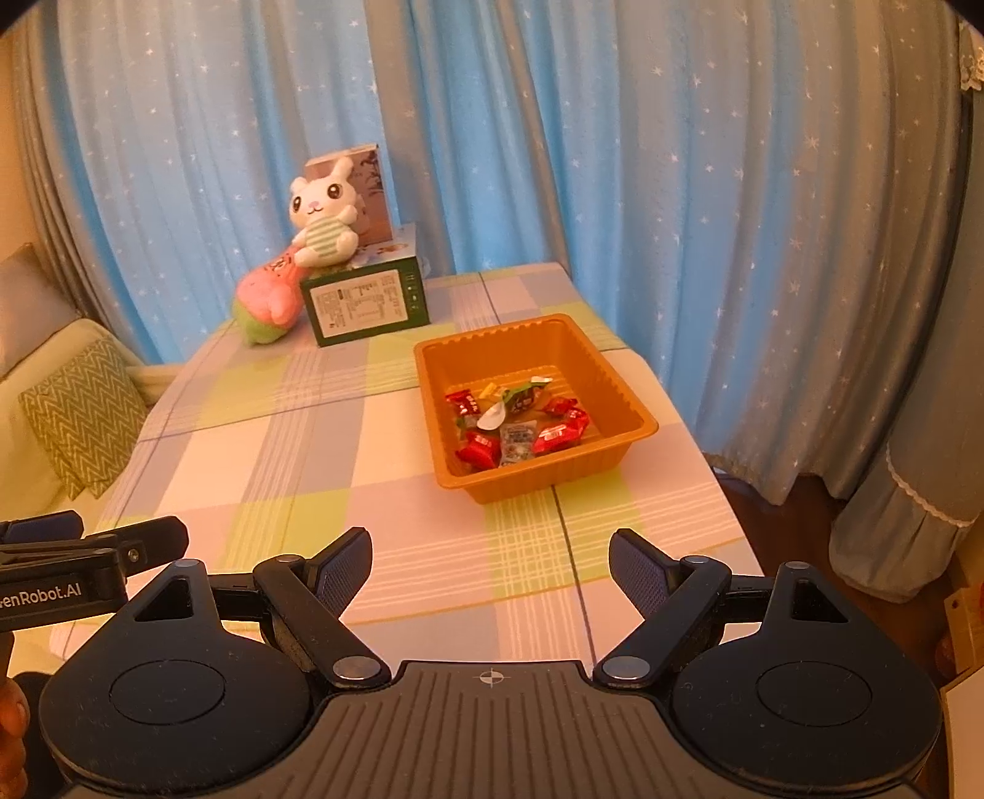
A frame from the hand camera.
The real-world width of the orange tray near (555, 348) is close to 21.5cm.
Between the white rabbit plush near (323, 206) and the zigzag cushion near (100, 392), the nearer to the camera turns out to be the white rabbit plush.
